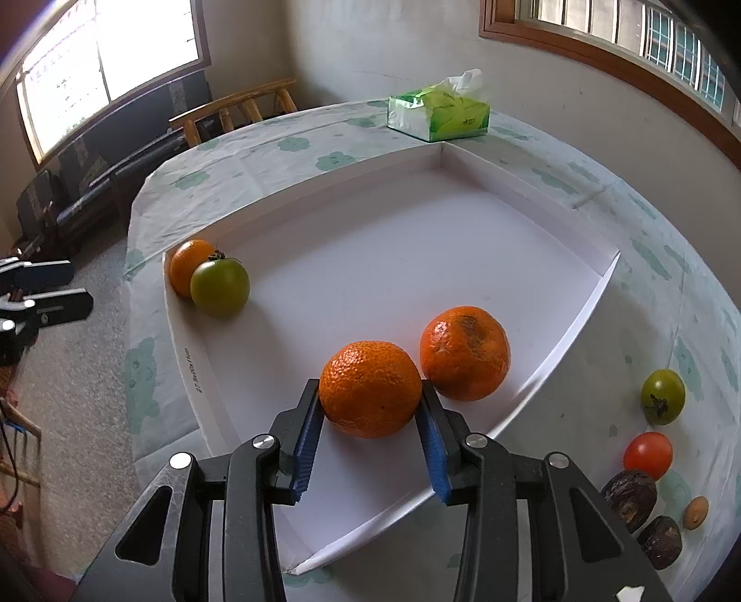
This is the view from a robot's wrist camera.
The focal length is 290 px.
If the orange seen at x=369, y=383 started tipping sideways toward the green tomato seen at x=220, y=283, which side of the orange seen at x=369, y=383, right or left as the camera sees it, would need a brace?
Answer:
Left
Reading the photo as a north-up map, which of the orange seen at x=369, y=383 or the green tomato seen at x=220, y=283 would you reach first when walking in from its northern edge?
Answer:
The green tomato
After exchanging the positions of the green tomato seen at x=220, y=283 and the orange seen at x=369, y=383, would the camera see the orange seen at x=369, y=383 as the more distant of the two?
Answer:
Yes
